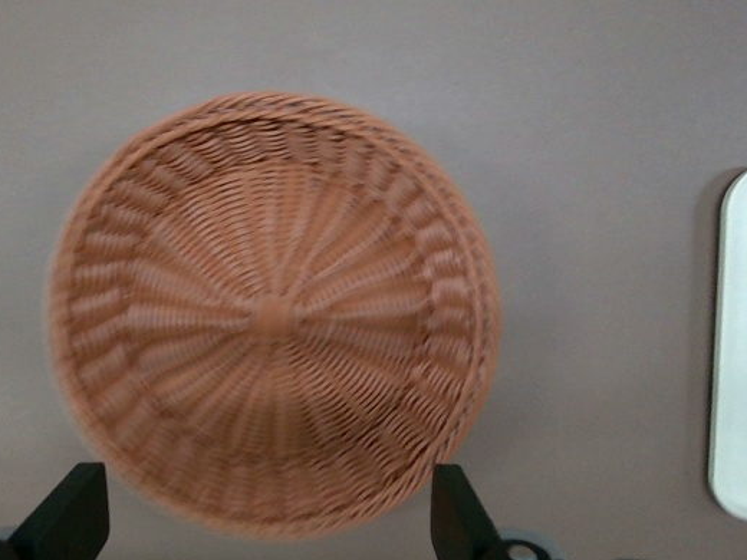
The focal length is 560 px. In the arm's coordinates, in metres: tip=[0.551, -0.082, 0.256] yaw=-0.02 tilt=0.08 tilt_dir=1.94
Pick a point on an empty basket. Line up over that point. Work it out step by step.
Empty basket: pixel (269, 309)
Spot straight below the gripper: (306, 334)
Gap right in the picture ≈ -0.027 m
Gap up in the picture ≈ 0.018 m
Picture right, in the arm's axes = (cos(yaw), sin(yaw)) = (cos(-0.02), sin(-0.02)) = (1.000, -0.020)
Picture up, in the arm's axes = (-sin(yaw), cos(yaw)) = (0.020, 1.000)
Move = gap right · picture right + gap up · picture up = -0.027 · (1.000, -0.020) + 0.018 · (0.020, 1.000) = (-0.027, 0.019) m
Target = tip + move = (0.551, -0.082) + (-0.027, 0.019) = (0.524, -0.063) m
Distance to move = √((-0.027)² + 0.019²) = 0.033 m
Lined up already (within 0.02 m)? 0.033 ≥ 0.02, so no
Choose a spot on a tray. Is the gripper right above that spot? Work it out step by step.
Tray: pixel (743, 345)
Spot straight below the gripper: (306, 334)
Gap right in the picture ≈ 0.321 m
Gap up in the picture ≈ -0.013 m
Picture right, in the arm's axes = (cos(yaw), sin(yaw)) = (cos(-0.02), sin(-0.02)) = (1.000, -0.020)
Picture up, in the arm's axes = (-sin(yaw), cos(yaw)) = (0.020, 1.000)
Move = gap right · picture right + gap up · picture up = 0.321 · (1.000, -0.020) + (-0.013) · (0.020, 1.000) = (0.321, -0.019) m
Target = tip + move = (0.551, -0.082) + (0.321, -0.019) = (0.872, -0.101) m
Distance to move = √(0.321² + (-0.019)²) = 0.322 m
Lined up (within 0.02 m)? 0.322 ≥ 0.02, so no
